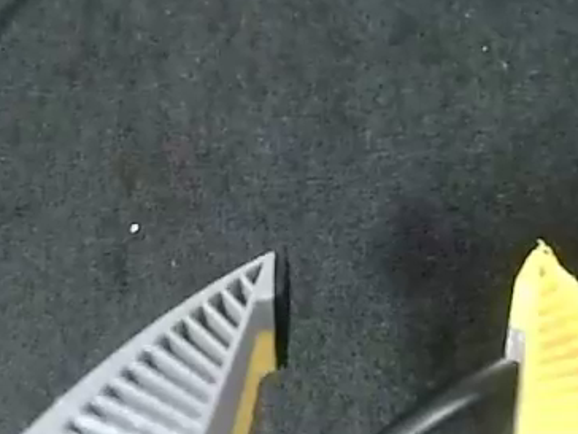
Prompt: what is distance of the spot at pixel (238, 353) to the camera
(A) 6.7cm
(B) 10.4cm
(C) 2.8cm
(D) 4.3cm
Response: B

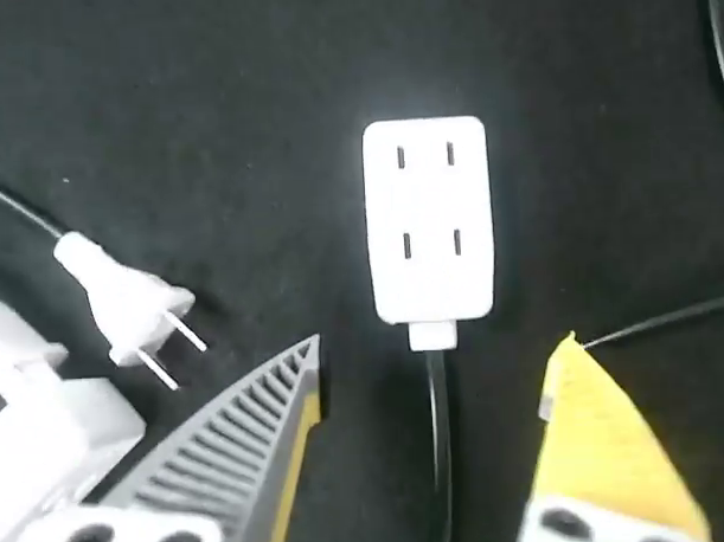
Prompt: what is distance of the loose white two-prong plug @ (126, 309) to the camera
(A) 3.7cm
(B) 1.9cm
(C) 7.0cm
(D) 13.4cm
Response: D

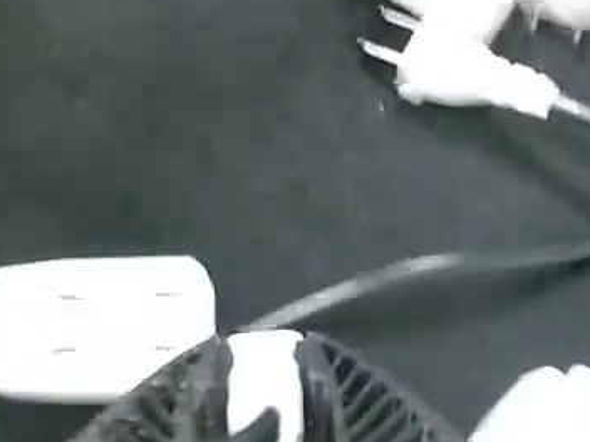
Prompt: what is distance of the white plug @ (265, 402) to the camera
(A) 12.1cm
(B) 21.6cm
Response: A

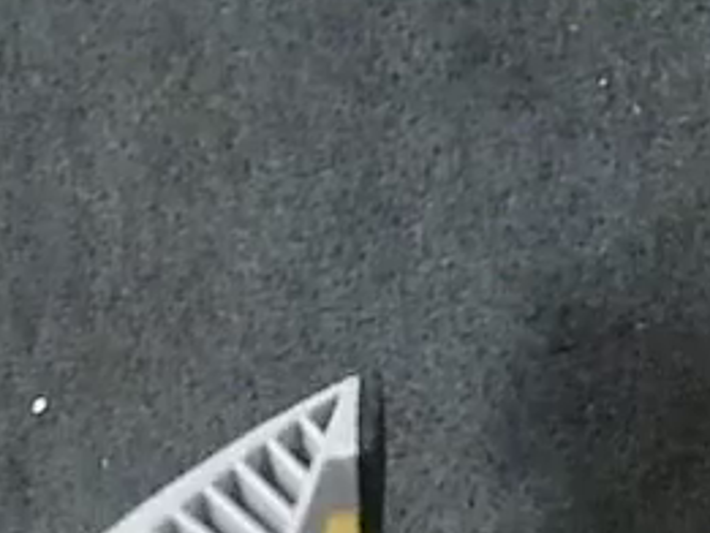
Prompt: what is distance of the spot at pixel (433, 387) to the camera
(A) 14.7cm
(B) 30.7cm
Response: A

